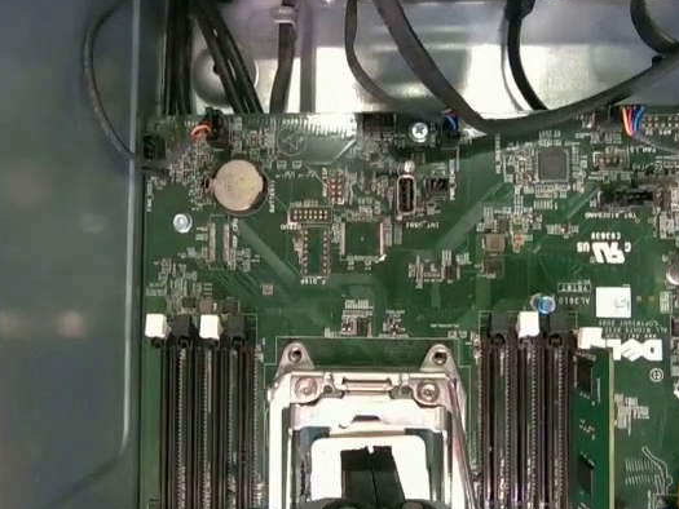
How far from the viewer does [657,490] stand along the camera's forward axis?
191 millimetres

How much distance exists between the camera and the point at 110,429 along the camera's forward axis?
0.610ft

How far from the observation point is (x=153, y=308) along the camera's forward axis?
0.205 metres

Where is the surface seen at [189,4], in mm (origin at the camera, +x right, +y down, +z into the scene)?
(-66, -110, 224)

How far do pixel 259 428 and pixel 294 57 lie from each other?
155 mm

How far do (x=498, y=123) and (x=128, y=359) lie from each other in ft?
0.543

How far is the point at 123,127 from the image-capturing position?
19.6cm

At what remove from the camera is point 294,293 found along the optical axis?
20.2 centimetres

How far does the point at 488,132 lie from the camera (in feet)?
0.609

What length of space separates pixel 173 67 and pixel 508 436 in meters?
0.205

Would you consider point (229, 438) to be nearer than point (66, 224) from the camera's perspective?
No

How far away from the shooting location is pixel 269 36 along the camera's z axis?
22.6 centimetres

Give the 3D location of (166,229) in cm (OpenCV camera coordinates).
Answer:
(-7.0, -1.0, 20.7)

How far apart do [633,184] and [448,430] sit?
119 mm

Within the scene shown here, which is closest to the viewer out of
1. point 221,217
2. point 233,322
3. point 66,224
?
point 66,224

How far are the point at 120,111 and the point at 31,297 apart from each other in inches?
3.26

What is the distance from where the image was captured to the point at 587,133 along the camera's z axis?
0.199 meters

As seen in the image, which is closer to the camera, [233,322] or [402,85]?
[233,322]

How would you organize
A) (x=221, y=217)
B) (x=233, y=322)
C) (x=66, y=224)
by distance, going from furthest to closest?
(x=221, y=217) → (x=233, y=322) → (x=66, y=224)

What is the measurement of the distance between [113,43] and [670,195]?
216 millimetres

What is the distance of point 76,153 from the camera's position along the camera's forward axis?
167 millimetres

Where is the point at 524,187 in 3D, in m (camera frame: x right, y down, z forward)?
(0.072, -0.026, 0.199)
